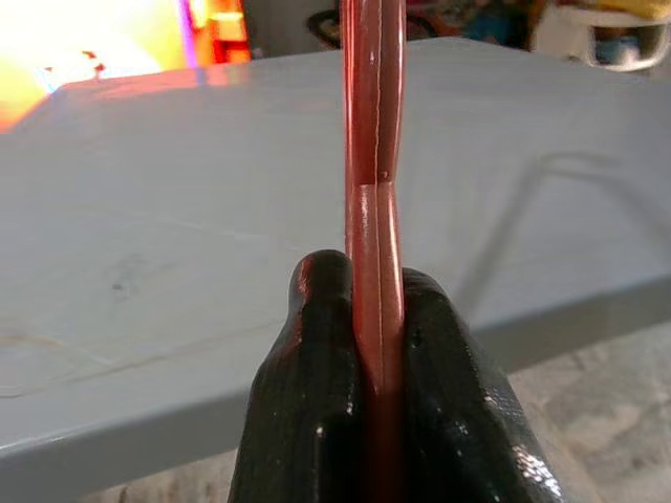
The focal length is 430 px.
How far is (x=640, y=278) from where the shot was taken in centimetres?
23.8

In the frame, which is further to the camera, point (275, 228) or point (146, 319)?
point (275, 228)

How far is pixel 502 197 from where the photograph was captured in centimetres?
31.1

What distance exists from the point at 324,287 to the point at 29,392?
176mm

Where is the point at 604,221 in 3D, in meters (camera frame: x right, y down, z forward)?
(0.176, -0.020, 0.279)

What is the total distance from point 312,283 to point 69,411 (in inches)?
6.01

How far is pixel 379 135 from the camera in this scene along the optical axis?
81 millimetres

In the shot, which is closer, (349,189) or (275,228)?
(349,189)

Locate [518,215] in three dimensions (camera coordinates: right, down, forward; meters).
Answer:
(0.123, -0.025, 0.291)

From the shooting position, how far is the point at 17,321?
22.1 centimetres

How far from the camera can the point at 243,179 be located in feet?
1.163

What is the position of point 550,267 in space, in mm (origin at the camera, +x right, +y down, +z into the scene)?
(123, 9, 246)

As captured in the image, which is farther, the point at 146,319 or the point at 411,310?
the point at 146,319

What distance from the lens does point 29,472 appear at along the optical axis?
166 mm

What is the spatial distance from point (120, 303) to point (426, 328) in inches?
8.28

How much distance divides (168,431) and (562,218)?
0.266m

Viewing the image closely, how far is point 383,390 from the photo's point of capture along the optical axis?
0.211 ft

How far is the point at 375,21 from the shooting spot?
78 millimetres

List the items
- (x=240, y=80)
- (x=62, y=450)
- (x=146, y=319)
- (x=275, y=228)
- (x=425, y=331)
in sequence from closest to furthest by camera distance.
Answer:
(x=425, y=331) < (x=62, y=450) < (x=146, y=319) < (x=275, y=228) < (x=240, y=80)

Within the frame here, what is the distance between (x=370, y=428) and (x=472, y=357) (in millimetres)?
18

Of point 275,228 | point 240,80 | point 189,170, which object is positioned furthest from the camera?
point 240,80

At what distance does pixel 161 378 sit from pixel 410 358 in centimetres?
15.5

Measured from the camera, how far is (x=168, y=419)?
6.83 inches
